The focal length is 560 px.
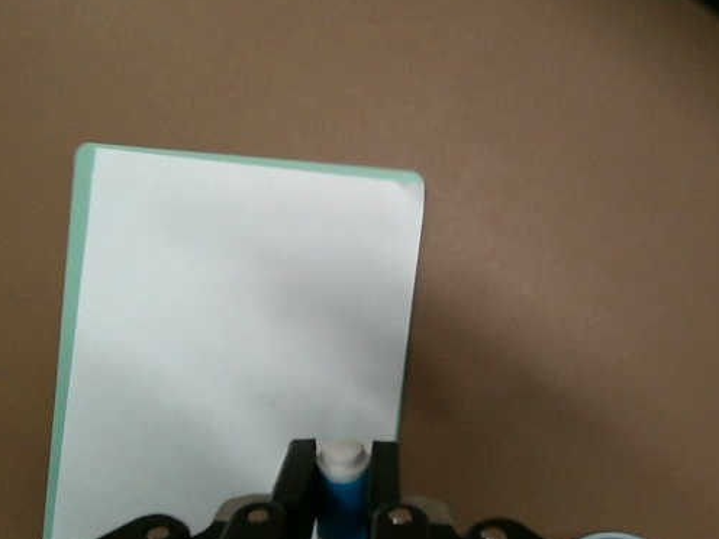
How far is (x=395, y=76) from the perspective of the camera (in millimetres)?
337

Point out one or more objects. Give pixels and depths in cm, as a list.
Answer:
- blue marker [339, 532]: 14.4 cm

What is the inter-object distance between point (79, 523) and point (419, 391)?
237mm

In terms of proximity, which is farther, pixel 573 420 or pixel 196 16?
pixel 196 16

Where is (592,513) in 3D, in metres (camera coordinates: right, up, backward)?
(0.138, -0.145, -0.324)

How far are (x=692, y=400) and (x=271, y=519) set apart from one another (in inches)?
11.49

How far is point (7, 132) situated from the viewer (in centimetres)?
37.0

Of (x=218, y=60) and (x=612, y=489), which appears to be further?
(x=218, y=60)

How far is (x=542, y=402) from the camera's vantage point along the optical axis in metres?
0.328

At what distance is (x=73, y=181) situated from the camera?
14.35 inches

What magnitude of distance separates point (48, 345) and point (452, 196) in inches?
10.83

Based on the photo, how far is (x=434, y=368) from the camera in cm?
33.6

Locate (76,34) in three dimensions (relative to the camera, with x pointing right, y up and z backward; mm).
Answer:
(-180, 150, -363)

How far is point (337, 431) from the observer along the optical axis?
1.123 ft

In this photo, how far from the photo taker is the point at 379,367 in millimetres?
339

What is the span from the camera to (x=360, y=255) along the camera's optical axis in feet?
1.114

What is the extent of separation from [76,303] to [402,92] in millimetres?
245
